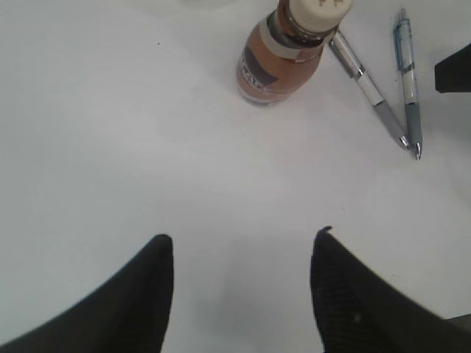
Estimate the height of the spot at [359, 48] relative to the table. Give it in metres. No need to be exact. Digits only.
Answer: 0.00
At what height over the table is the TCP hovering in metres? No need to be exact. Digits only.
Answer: 0.22
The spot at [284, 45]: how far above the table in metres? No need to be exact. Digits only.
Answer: 0.12
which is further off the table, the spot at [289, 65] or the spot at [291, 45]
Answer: spot at [291, 45]
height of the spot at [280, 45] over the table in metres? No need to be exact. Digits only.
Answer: 0.12
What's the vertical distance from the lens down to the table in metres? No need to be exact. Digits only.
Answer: 0.34
